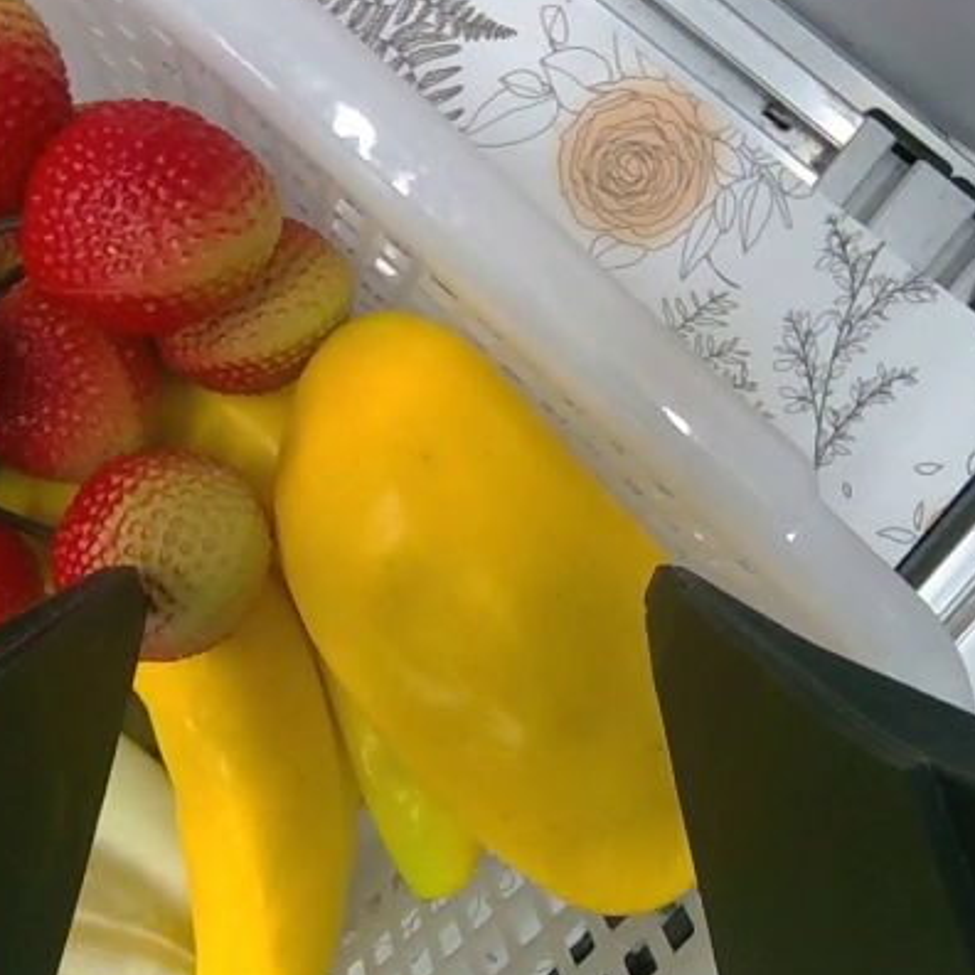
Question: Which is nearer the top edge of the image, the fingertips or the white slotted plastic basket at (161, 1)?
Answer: the white slotted plastic basket at (161, 1)

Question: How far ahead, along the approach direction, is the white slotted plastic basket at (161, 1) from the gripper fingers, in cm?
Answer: about 6.2 cm

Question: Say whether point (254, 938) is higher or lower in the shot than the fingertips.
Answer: lower

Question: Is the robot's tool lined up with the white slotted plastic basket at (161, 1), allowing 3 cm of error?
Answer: no

